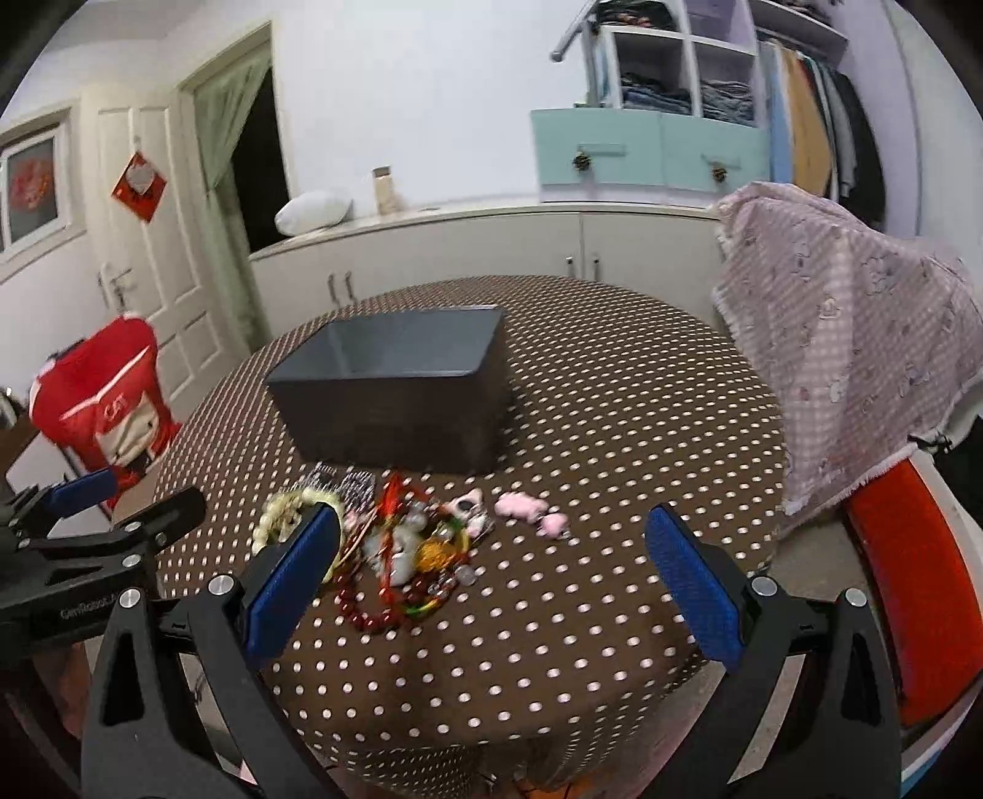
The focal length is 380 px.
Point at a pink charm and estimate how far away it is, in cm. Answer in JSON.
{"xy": [520, 506], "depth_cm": 18.7}
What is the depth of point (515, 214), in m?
0.93
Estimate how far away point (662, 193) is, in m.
0.90
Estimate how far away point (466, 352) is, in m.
0.20
